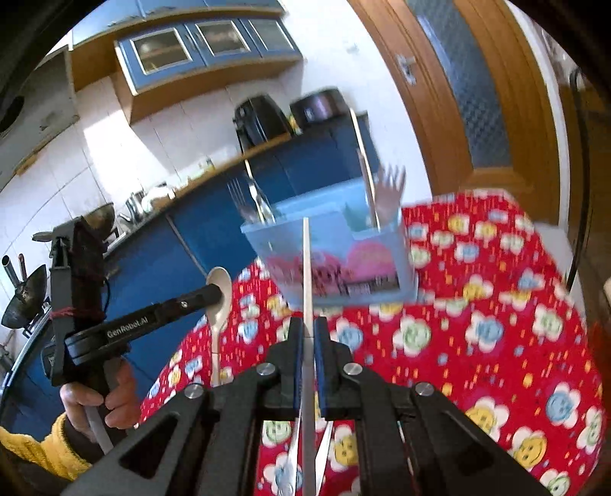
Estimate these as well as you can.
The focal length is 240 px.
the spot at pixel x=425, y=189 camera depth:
132 centimetres.
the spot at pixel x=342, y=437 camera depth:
16 centimetres.
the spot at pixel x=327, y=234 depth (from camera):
23 centimetres.
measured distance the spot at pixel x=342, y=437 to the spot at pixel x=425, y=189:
151 centimetres.
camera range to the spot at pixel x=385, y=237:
22 centimetres.
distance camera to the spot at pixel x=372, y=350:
22 centimetres.
